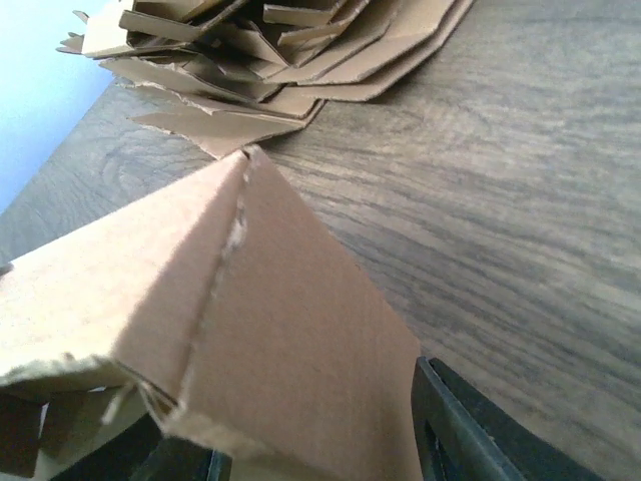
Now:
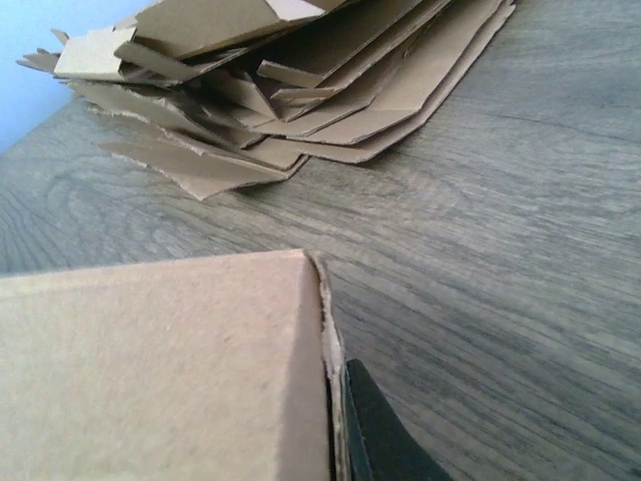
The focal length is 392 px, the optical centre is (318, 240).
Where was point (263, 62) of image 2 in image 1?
[265, 7]
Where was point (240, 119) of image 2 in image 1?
[257, 72]
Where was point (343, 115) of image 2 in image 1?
[354, 50]
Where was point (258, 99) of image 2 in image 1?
[266, 48]
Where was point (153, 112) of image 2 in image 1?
[171, 78]
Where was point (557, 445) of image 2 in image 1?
[568, 373]
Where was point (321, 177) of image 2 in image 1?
[337, 121]
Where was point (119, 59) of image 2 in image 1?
[125, 30]
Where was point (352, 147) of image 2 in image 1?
[362, 84]
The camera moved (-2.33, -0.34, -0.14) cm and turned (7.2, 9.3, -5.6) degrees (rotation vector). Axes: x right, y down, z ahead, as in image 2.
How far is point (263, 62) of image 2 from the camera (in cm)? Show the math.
Same point in image 1: (265, 7)
Lens distortion: small
Without the rotation = (265, 7) rotated by (-7.2, -9.3, 5.6) degrees = (224, 57)
Parallax in x = 224 − 263 = -39 px
Pixels from centre = 224 − 318 = -94 px
Depth = (focal length × move right − pixels from centre × move ahead) ÷ parallax = (392 × (-2.33) − (-94) × (-0.14)) ÷ (-39) = (-913.36 − 13.16) ÷ (-39) = -926.52 ÷ (-39) = 23.8 cm
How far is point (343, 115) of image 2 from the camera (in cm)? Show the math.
Same point in image 1: (354, 50)
Lens distortion: small
Without the rotation = (354, 50) rotated by (-7.2, -9.3, 5.6) degrees = (305, 109)
Parallax in x = 305 − 343 = -38 px
Pixels from centre = 305 − 318 = -13 px
Depth = (focal length × move right − pixels from centre × move ahead) ÷ parallax = (392 × (-2.33) − (-13) × (-0.14)) ÷ (-38) = (-913.36 − 1.82) ÷ (-38) = -915.18 ÷ (-38) = 24.1 cm
